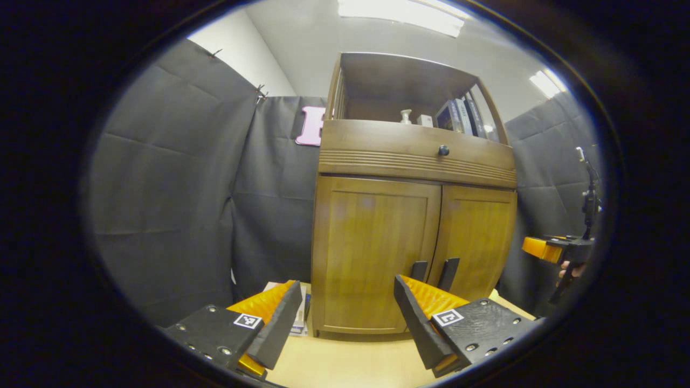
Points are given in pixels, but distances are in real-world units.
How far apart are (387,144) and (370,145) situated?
44 millimetres

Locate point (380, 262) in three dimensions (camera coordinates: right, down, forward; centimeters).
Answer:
(8.6, 18.3, 38.0)

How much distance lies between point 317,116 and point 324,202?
2.918ft

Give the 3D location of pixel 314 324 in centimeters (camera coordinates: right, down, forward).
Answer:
(-9.7, 46.3, 39.5)

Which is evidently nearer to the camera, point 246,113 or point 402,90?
point 402,90

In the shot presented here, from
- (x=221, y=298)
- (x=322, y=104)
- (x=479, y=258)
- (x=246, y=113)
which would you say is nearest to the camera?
(x=479, y=258)

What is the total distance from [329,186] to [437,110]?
832mm

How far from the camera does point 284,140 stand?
3.200ft

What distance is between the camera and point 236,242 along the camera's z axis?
0.818 metres

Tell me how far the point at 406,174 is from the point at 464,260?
31.7 cm

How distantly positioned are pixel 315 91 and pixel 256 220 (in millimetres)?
2369

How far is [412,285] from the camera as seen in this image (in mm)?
121

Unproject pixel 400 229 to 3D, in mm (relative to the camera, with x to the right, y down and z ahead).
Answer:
(127, 88, 377)

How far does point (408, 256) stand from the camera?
374 mm

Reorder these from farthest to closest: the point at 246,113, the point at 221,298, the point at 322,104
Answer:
the point at 322,104 → the point at 246,113 → the point at 221,298

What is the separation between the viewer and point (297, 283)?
5.50 inches

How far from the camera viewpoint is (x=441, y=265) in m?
0.363

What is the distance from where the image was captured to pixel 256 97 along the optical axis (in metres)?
0.955

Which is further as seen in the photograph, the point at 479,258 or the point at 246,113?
the point at 246,113

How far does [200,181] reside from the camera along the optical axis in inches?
23.67

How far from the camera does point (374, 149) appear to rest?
0.388m

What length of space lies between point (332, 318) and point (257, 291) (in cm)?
70.7

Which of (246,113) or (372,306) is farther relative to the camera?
(246,113)
